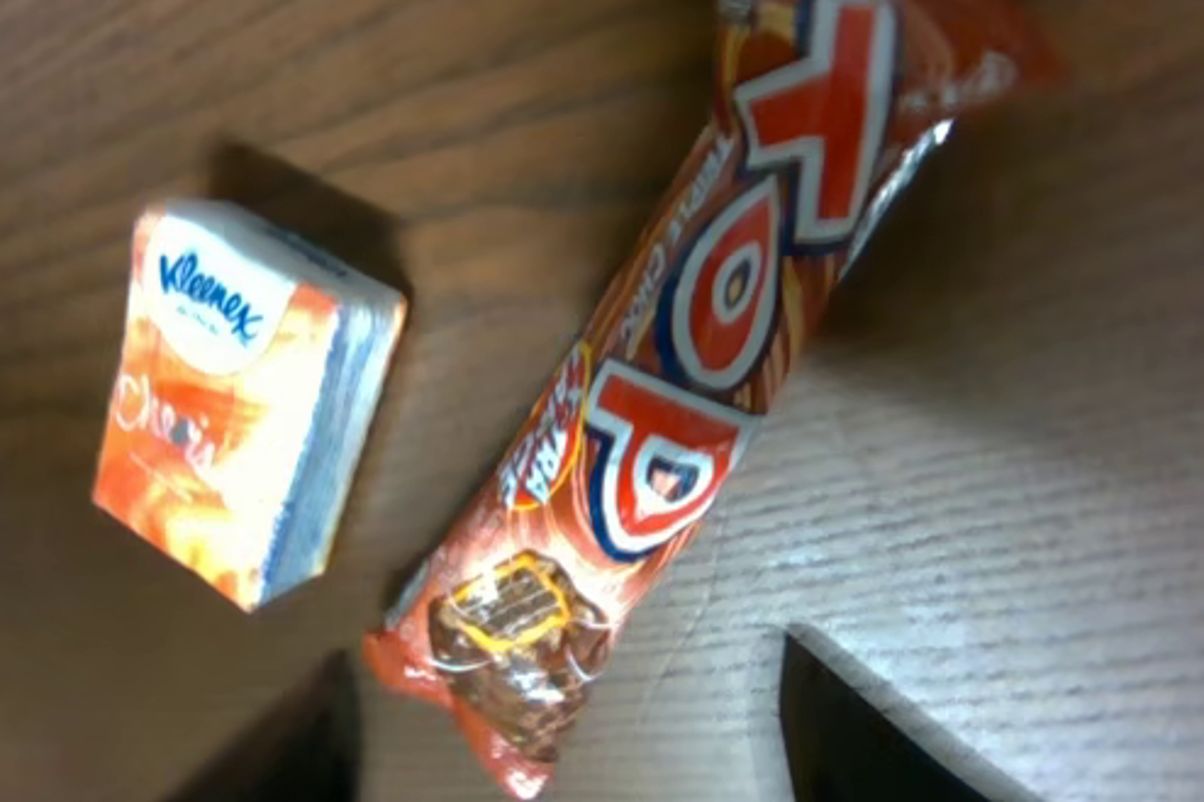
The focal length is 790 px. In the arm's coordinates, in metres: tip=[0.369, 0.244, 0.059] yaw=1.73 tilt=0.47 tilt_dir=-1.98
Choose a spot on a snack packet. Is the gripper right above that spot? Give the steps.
Snack packet: at (861, 59)
Spot straight below the gripper: (632, 603)
Offset right in the image ~ 0.028 m
Offset up in the image ~ 0.081 m
Image right, in the arm's axes = (cos(yaw), sin(yaw)) = (cos(1.73), sin(1.73)) = (-0.159, 0.987)
Image up, in the arm's axes = (-sin(yaw), cos(yaw)) = (-0.987, -0.159)
Move = offset right * image right + offset up * image up = 0.028 * (-0.159, 0.987) + 0.081 * (-0.987, -0.159) = (-0.084, 0.015) m
Goal = tip + move = (0.369, 0.244) + (-0.084, 0.015) = (0.285, 0.259) m
Distance to move = sqrt((-0.084)**2 + 0.015**2) = 0.085 m
Lined up (within 0.02 m)? 0.085 >= 0.02, so no
